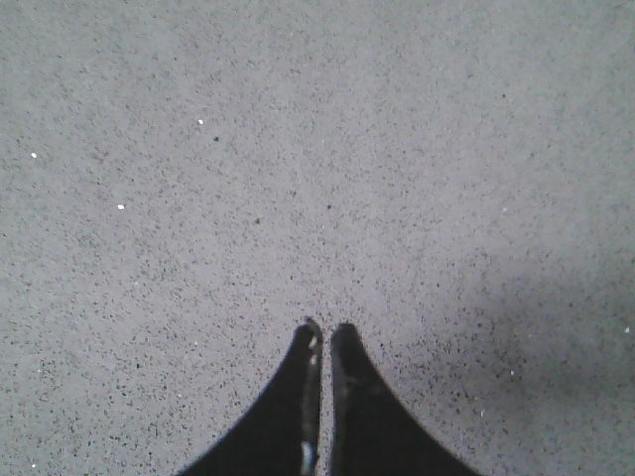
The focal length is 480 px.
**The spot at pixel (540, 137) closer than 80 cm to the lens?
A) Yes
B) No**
A)

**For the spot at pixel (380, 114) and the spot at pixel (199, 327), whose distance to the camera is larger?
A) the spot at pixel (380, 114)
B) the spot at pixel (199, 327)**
A)

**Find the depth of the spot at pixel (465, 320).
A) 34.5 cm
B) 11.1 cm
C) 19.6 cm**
A)

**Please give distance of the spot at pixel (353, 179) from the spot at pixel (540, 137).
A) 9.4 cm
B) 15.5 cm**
B)

